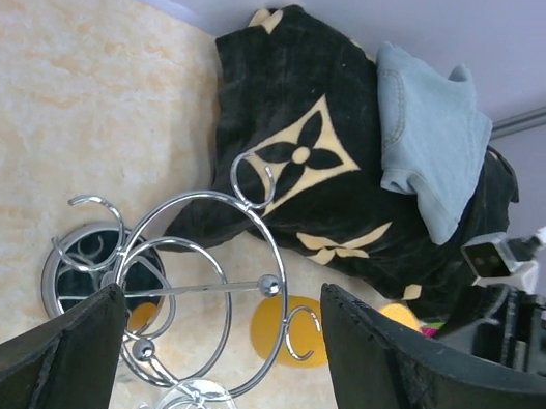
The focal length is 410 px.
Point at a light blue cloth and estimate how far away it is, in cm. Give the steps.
Pixel: (435, 133)
Endpoints: (433, 69), (438, 243)
Apparent size = √((438 - 433)² + (243 - 69)²) = 174 px
Real size ≈ 24.5 cm
Depth = focal length × real size / apparent size = 410 × 24.5 / 174 = 57.7 cm
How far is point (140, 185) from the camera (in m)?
0.53
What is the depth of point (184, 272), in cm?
55.6
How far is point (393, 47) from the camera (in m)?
0.57
